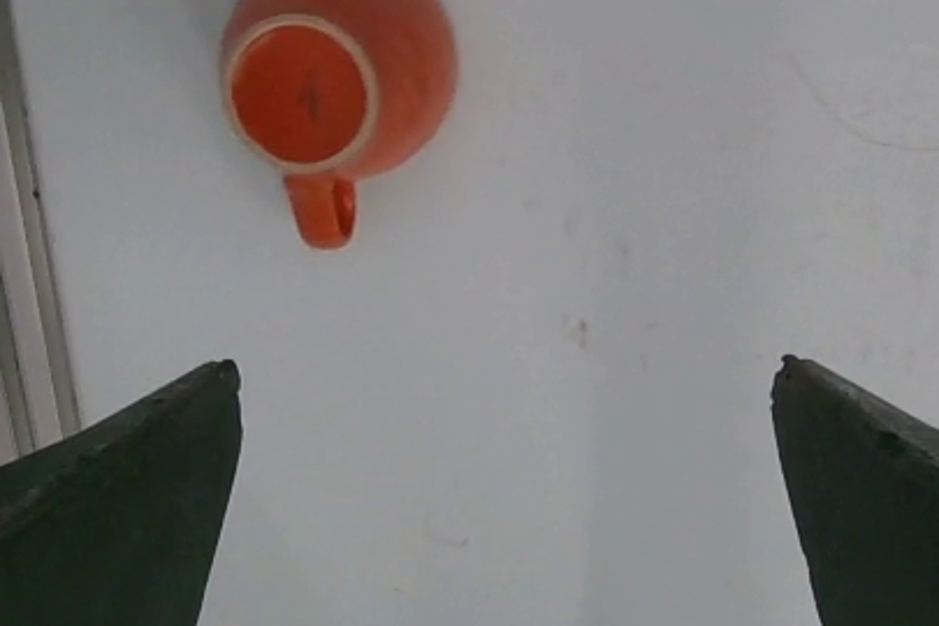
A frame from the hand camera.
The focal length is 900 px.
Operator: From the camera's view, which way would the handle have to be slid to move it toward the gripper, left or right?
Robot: right
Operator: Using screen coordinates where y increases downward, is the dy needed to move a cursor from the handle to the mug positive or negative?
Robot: negative
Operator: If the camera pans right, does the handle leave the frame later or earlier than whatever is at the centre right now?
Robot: earlier
